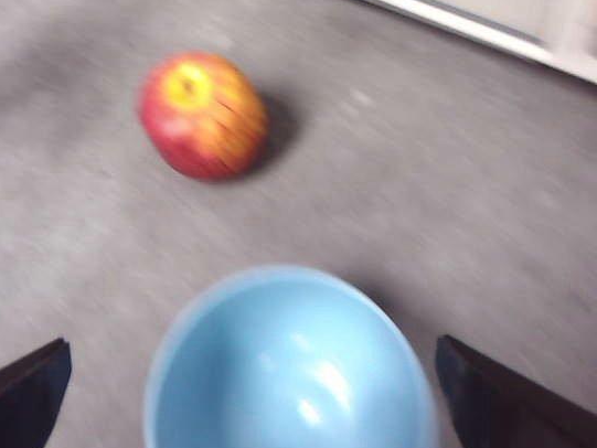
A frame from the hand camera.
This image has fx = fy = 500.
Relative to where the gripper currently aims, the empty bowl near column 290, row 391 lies 0.019 metres to the right and 0.100 metres down.
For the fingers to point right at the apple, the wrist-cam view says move up.
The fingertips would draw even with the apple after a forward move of 0.187 metres.
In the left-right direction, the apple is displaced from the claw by 0.029 metres to the left.
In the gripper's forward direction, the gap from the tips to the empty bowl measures 0.110 metres.
